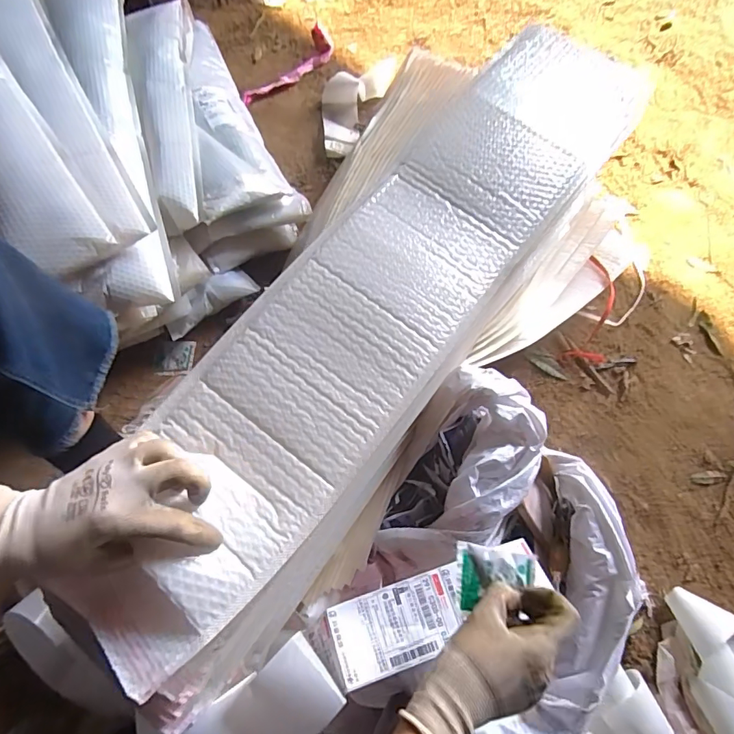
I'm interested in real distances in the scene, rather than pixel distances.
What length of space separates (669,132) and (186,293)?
0.984 metres

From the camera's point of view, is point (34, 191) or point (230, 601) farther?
point (34, 191)

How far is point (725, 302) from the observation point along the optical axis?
81.3 cm

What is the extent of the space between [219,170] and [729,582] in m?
0.998

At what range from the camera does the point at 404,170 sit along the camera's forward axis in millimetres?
500

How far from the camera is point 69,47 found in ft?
2.448

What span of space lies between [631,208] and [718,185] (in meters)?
0.176

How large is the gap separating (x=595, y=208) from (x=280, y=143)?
0.629 meters

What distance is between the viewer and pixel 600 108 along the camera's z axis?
527 millimetres

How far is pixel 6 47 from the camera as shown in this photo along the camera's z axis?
2.327 feet

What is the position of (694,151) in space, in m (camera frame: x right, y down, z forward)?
(0.653, -0.430, 0.912)

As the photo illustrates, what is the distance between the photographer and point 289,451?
1.320ft

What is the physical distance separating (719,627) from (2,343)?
911mm

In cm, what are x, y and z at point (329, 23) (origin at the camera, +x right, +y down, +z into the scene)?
(-8.6, -77.8, 103.4)

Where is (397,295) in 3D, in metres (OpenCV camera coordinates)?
(0.030, -0.070, 0.447)

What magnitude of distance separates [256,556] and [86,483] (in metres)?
0.135

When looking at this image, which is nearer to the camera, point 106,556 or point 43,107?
point 106,556

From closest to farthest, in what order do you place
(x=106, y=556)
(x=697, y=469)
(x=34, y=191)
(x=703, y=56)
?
(x=106, y=556) < (x=34, y=191) < (x=697, y=469) < (x=703, y=56)

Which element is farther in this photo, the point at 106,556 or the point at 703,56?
the point at 703,56

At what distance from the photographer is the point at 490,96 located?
529 millimetres

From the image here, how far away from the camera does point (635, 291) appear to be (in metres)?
0.813

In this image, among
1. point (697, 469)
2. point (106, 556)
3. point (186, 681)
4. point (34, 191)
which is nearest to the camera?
point (106, 556)

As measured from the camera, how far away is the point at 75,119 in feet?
2.213
